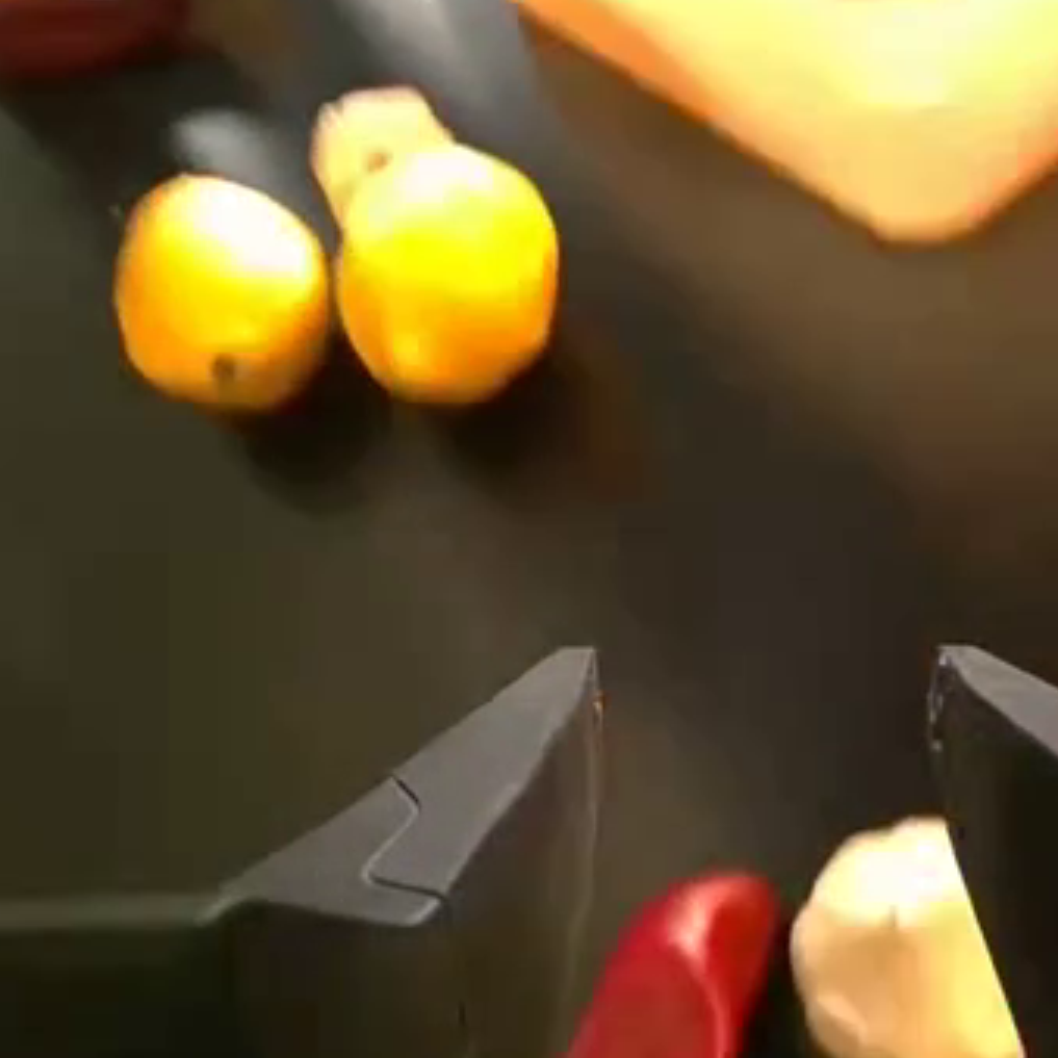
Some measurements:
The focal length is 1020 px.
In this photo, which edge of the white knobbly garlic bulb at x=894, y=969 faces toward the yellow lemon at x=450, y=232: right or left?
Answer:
left
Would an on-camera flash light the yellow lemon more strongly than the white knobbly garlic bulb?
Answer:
no
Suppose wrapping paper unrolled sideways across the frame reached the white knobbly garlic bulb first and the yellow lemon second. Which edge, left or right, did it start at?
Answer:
right
